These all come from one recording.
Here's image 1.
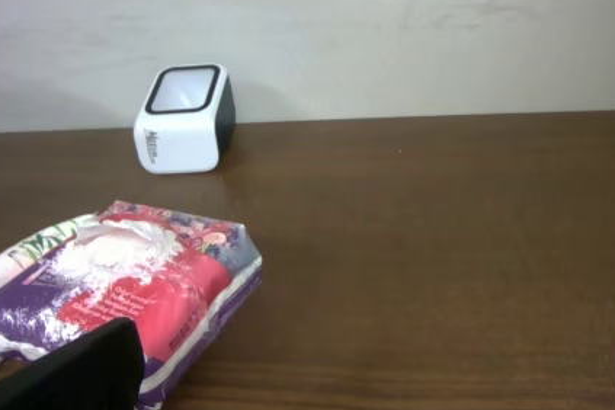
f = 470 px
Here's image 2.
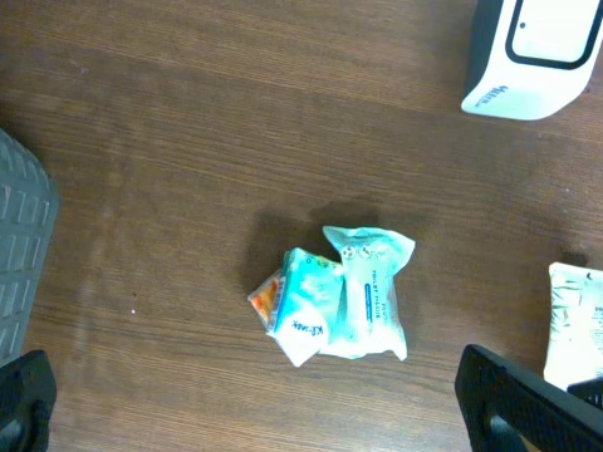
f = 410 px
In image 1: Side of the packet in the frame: left.
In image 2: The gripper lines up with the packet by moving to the right.
